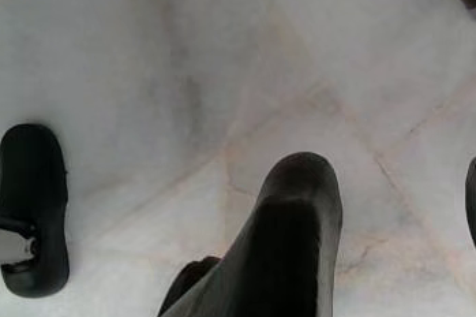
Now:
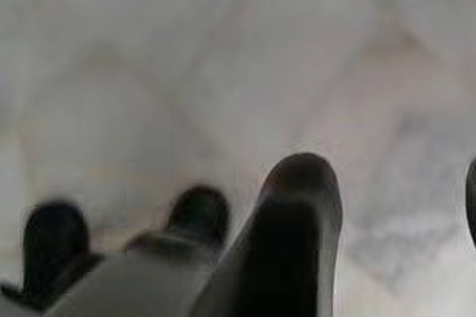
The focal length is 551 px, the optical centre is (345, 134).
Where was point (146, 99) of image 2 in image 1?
[357, 153]
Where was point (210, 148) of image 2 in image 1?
[407, 217]
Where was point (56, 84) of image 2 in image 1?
[273, 117]
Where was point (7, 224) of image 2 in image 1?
[195, 244]
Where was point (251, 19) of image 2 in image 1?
out of view
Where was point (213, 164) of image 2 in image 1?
[406, 234]
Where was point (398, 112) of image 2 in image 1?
out of view
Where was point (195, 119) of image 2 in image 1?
[399, 185]
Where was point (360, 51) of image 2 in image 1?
out of view
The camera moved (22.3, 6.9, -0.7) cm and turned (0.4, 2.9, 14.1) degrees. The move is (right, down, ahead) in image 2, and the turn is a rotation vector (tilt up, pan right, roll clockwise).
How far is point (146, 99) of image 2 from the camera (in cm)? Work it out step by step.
Match in image 1: (357, 153)
Lens distortion: small
Corrected for the turn = (357, 153) rotated by (-0.4, -2.9, -14.1) degrees = (334, 157)
Parallax in x = 334 − 146 = 188 px
Pixels from centre = 334 − 345 = -11 px
Depth = (focal length × move right − pixels from centre × move ahead) ÷ parallax = (551 × 22.3 − (-11) × (-0.7)) ÷ 188 = (12287.3 − 7.7) ÷ 188 = 12279.6 ÷ 188 = 65.3 cm
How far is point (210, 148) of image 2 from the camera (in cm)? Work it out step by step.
Match in image 1: (407, 217)
Lens distortion: small
Corrected for the turn = (407, 217) rotated by (-0.4, -2.9, -14.1) degrees = (398, 206)
Parallax in x = 398 − 210 = 188 px
Pixels from centre = 398 − 345 = 53 px
Depth = (focal length × move right − pixels from centre × move ahead) ÷ parallax = (551 × 22.3 − 53 × (-0.7)) ÷ 188 = (12287.3 − (-37.1)) ÷ 188 = 12324.4 ÷ 188 = 65.6 cm
